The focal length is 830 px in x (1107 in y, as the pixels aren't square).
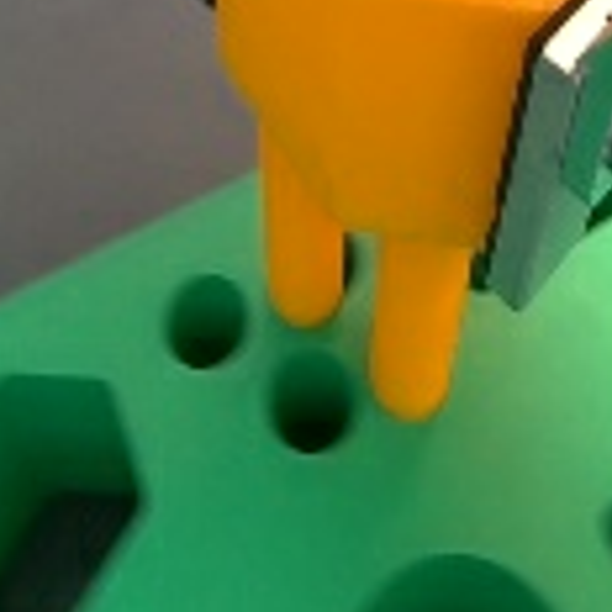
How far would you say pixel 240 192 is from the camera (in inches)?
8.97

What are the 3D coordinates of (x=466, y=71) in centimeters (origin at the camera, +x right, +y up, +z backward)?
(2.4, 2.7, -12.3)

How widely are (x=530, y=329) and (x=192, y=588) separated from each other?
9.4 centimetres

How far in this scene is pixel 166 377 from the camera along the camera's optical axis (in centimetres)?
20.2

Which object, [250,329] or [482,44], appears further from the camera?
[250,329]

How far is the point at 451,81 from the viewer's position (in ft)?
0.409

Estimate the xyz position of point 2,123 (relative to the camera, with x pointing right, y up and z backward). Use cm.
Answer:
(-11.4, 5.2, -31.1)

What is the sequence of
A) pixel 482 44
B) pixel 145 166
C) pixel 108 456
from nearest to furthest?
1. pixel 482 44
2. pixel 108 456
3. pixel 145 166

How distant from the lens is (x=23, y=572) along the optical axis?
232mm

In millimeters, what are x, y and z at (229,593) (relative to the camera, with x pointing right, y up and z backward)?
(-16, -46, -179)

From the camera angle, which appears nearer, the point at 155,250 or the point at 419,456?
the point at 419,456

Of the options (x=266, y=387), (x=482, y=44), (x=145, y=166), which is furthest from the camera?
(x=145, y=166)

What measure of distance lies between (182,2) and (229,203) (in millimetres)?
138

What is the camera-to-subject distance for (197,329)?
22.6cm

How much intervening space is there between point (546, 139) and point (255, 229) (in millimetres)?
113

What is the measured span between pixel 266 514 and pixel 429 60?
0.305ft

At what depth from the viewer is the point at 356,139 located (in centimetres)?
13.5

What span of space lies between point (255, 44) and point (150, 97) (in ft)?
0.590

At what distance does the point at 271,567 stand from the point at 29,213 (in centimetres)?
15.7

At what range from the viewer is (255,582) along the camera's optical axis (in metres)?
0.180

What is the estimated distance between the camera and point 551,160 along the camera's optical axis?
4.79 inches

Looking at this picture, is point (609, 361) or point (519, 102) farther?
point (609, 361)

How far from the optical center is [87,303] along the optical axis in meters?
0.213
